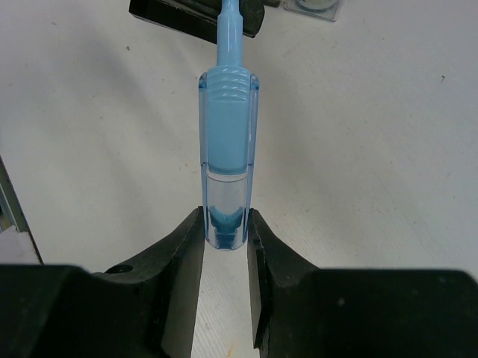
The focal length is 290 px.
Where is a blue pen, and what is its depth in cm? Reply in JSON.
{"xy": [228, 86], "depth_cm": 12.3}
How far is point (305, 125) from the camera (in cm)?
35.6
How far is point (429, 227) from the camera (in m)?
0.323
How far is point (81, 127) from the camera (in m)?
0.371
